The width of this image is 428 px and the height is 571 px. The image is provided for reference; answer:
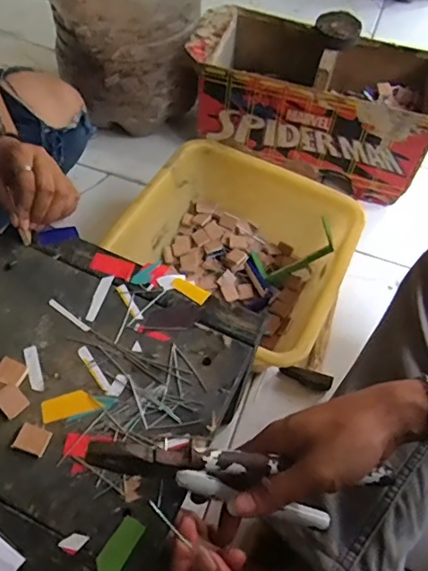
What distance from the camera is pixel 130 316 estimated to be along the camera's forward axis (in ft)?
1.60

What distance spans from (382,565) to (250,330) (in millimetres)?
226

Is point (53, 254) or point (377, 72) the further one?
point (377, 72)

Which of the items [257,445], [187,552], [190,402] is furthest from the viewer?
[190,402]

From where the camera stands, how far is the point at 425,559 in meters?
0.61

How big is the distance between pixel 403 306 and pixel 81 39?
0.57 metres

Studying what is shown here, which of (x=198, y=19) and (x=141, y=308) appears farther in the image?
(x=198, y=19)

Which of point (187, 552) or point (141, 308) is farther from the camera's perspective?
point (141, 308)

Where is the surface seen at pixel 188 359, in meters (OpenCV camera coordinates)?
(-0.023, 0.065, 0.469)

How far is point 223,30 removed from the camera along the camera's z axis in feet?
2.62

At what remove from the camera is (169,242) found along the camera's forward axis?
75.5 cm

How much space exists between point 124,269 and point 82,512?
0.723 feet

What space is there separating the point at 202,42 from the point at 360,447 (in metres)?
0.63

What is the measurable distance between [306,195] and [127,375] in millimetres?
379

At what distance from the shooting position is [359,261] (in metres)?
0.79

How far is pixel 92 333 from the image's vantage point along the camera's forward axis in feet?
1.56

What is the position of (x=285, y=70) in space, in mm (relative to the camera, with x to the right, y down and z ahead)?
(120, -364, 896)

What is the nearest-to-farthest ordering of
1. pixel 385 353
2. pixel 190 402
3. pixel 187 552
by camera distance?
pixel 187 552 < pixel 190 402 < pixel 385 353

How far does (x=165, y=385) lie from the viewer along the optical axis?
0.45 m

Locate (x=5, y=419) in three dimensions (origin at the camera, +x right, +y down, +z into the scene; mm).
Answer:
(-169, 108, 423)

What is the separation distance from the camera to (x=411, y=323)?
533 mm

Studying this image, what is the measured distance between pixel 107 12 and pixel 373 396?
0.62 m

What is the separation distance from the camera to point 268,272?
0.76 metres
